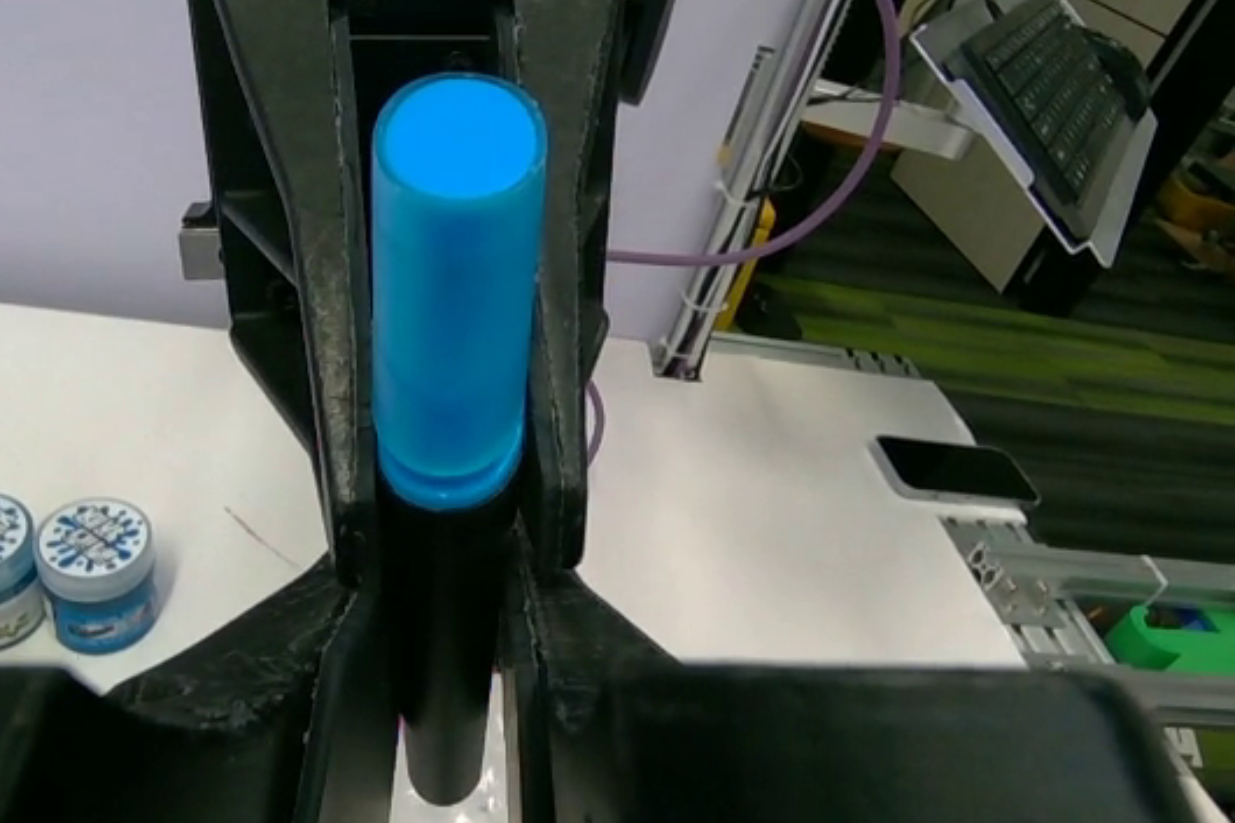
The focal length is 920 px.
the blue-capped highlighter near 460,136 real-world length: 4 centimeters
